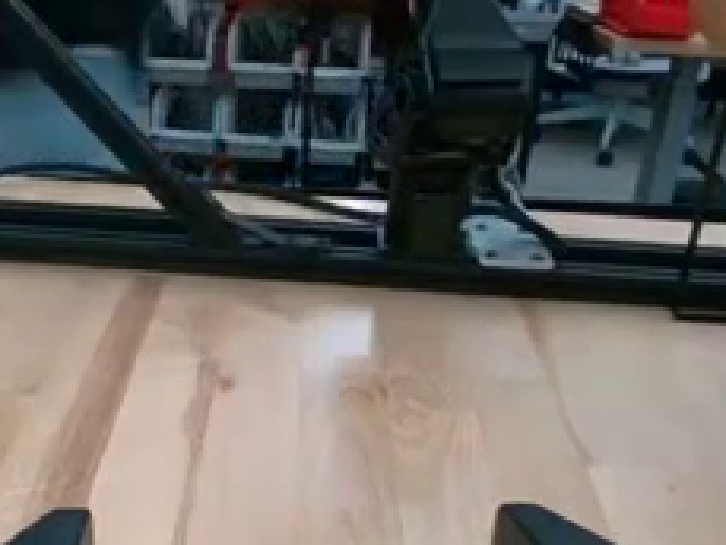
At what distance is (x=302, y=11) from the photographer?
2.299 m

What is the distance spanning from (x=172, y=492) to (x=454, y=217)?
32.2cm

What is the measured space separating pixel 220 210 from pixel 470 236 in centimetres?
17.5

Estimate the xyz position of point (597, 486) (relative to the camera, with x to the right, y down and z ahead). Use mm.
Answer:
(109, 103, 508)

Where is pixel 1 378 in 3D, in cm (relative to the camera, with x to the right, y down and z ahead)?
(-19.8, 5.7, 53.6)

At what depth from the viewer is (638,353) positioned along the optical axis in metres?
0.652

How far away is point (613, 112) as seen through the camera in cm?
392.0

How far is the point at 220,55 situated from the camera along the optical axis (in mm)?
2269

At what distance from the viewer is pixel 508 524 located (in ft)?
0.338

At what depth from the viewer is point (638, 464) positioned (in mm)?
532

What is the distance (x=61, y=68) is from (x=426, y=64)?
227 millimetres

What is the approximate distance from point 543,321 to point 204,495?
0.299 meters

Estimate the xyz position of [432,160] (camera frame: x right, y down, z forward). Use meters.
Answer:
(0.041, -0.071, 0.692)

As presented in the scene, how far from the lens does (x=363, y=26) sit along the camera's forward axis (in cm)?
232.2

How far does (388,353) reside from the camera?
616 mm

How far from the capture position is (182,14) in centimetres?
231.3

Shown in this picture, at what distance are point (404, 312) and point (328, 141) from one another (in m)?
1.720

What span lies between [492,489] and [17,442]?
0.757ft
